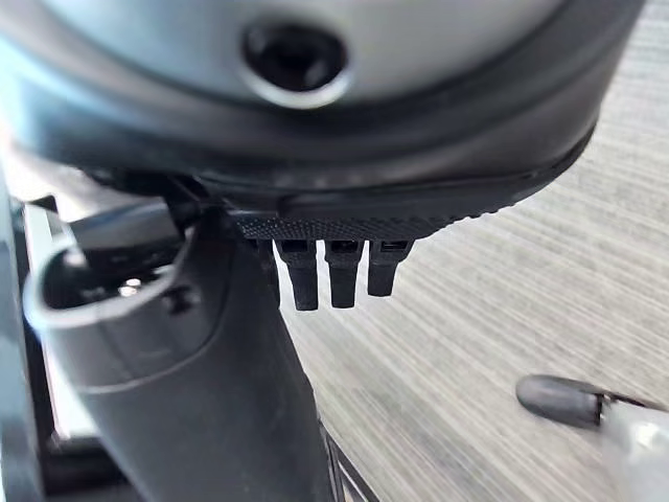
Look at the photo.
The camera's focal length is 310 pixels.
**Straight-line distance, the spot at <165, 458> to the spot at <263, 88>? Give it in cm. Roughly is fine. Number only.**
7

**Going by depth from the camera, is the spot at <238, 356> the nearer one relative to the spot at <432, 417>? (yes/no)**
yes

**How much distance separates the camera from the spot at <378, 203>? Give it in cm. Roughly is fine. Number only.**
7

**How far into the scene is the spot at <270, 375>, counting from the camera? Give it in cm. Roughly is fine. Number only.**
7

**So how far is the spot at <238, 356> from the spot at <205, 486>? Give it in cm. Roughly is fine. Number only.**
3

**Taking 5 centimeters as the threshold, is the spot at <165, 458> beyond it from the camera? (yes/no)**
yes

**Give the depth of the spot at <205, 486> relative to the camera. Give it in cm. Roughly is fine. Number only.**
7

